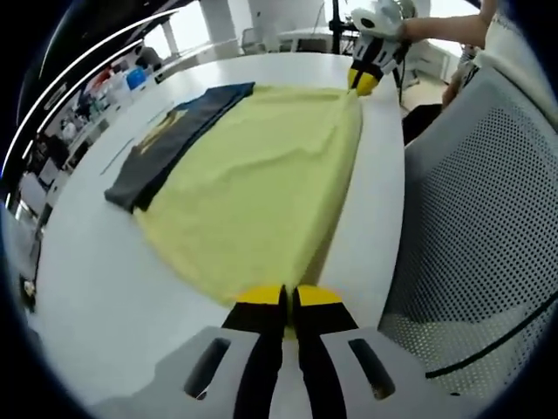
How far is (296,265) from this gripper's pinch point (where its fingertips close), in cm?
1.4

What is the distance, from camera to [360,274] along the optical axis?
13.2 centimetres

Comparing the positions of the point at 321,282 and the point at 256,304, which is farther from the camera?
the point at 321,282

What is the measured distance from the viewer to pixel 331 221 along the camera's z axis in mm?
158

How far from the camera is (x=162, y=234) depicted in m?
0.172

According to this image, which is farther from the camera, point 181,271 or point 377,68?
point 377,68

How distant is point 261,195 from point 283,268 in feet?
0.254

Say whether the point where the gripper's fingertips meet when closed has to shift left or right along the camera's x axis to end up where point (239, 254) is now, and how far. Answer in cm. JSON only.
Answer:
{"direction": "left", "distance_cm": 3.8}

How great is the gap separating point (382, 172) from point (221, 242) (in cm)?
17.9

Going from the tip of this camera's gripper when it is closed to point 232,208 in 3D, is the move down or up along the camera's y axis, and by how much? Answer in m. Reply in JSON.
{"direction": "up", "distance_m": 0.049}

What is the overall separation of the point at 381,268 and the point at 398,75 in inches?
67.26

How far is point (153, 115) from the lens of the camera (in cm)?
38.5

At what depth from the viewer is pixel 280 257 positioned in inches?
5.47

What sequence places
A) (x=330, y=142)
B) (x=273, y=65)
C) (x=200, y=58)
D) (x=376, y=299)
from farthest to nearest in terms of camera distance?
(x=200, y=58), (x=273, y=65), (x=330, y=142), (x=376, y=299)

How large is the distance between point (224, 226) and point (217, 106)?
256mm

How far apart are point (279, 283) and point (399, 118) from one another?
296mm

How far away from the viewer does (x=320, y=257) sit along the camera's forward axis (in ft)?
0.473

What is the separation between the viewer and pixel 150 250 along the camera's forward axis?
6.51 inches

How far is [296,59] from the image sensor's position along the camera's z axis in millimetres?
464

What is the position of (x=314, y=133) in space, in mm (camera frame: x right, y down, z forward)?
(35, -93, 222)

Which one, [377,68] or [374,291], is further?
[377,68]

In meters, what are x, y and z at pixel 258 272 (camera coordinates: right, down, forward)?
(-0.022, 0.051, 0.136)

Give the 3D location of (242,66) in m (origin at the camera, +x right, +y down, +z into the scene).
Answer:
(-0.151, -0.478, 0.485)

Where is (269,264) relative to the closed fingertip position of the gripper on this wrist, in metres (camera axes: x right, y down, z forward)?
(-0.011, -0.006, 0.014)

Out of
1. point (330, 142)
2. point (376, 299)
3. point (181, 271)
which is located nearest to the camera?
point (376, 299)

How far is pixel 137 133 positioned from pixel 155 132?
0.410 feet

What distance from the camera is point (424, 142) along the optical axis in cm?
17.7
